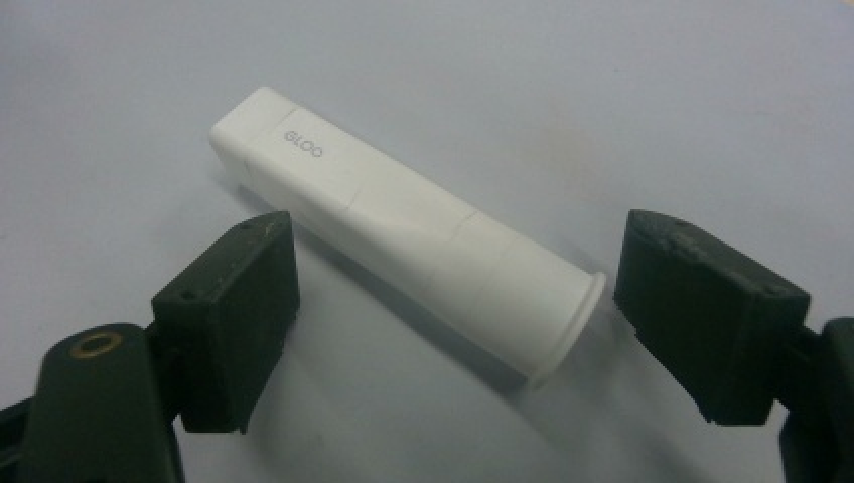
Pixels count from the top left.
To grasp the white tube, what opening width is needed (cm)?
Maybe 2.2 centimetres.
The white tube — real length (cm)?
Around 8.7 centimetres, longest side.
